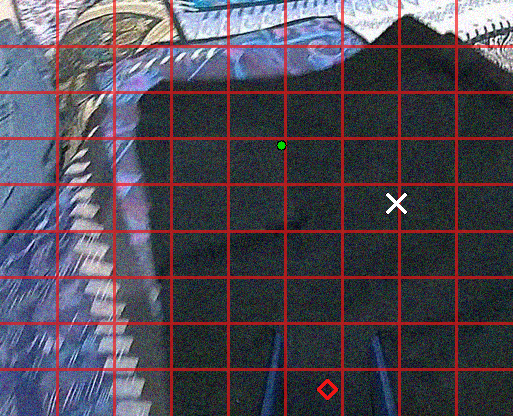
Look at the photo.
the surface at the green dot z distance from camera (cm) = 17.9
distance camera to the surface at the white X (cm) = 16.2
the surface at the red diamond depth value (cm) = 12.8
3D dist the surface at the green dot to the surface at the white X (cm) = 5.1
